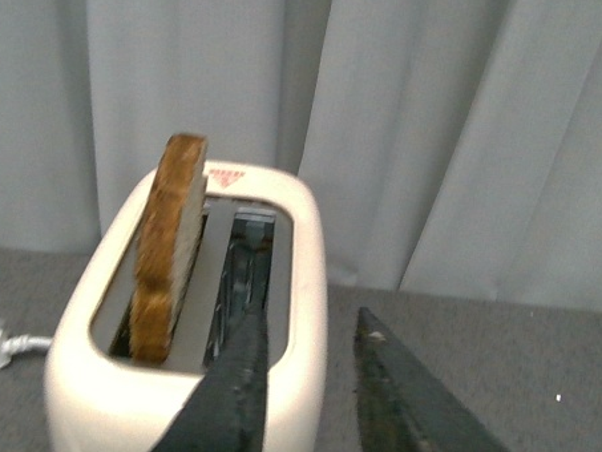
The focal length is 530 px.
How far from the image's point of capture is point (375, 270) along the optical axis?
54.9 cm

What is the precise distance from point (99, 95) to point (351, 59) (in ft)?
0.718

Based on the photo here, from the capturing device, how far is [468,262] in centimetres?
53.2

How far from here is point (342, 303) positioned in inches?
20.48

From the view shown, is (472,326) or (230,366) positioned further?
(472,326)

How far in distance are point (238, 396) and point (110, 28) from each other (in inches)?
16.59

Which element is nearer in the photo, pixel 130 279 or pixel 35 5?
pixel 130 279

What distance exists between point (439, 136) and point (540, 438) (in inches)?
10.00

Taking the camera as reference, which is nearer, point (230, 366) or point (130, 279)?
point (230, 366)

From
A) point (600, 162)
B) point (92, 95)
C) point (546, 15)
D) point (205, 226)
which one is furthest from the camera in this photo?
point (600, 162)

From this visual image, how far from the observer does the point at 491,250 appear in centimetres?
52.6

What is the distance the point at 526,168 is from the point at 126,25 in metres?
0.360

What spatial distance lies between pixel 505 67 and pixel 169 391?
355 millimetres

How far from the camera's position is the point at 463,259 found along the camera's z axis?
0.531 metres

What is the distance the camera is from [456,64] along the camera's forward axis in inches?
17.46

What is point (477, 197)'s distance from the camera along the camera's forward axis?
1.614 ft

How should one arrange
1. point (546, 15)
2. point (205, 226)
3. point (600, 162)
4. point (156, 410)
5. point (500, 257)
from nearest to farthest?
point (156, 410) < point (205, 226) < point (546, 15) < point (600, 162) < point (500, 257)

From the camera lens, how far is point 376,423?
87 mm

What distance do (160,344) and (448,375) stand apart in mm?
310

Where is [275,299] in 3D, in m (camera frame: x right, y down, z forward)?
(-0.013, 0.037, 0.265)

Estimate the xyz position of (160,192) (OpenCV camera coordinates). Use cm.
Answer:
(-5.7, -1.4, 21.1)

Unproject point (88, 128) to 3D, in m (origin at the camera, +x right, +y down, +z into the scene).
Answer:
(-0.200, -0.092, 0.483)

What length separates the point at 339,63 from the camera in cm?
43.0
